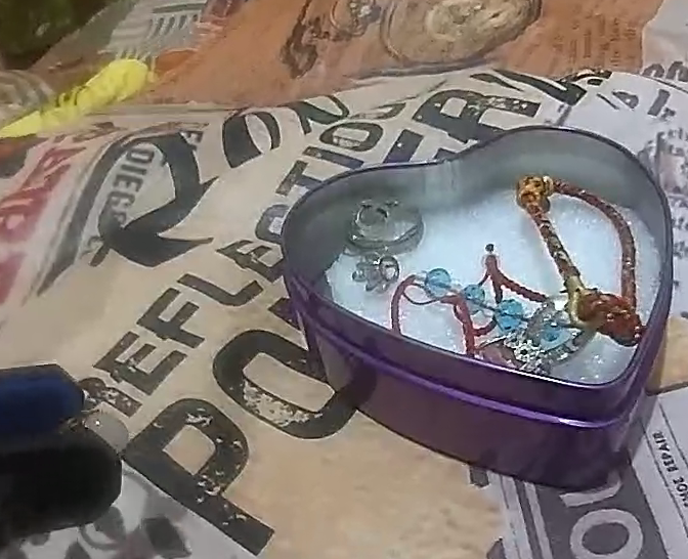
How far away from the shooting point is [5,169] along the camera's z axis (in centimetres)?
30.6

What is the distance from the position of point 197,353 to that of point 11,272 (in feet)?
0.45

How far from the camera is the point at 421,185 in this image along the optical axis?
178 mm

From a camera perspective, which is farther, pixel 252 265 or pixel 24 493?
pixel 252 265

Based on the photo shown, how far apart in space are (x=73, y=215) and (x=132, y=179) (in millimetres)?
31

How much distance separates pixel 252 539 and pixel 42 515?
5.2 cm

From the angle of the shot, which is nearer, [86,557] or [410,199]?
[86,557]

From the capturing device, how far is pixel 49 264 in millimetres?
253

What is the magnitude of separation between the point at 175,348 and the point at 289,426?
0.04m

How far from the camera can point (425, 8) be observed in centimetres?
49.7

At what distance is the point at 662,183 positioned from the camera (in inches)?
7.85

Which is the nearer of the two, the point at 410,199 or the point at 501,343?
the point at 501,343

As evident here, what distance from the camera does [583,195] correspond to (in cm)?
16.5

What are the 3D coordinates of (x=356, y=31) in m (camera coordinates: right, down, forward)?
(0.004, -0.208, 0.499)

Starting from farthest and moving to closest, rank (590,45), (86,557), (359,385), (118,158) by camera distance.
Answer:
(590,45)
(118,158)
(359,385)
(86,557)

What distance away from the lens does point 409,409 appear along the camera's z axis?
0.14 metres

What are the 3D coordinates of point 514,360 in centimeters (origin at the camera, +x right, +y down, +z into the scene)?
(3.4, 1.6, 12.3)

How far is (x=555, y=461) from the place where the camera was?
124mm

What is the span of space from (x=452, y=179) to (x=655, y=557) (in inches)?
4.50

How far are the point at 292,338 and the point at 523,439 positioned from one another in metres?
0.08

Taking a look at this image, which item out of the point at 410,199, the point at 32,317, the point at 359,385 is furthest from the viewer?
the point at 32,317

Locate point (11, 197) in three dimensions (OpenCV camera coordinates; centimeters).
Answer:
(-16.1, -4.9, 27.8)

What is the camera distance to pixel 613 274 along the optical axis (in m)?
0.14
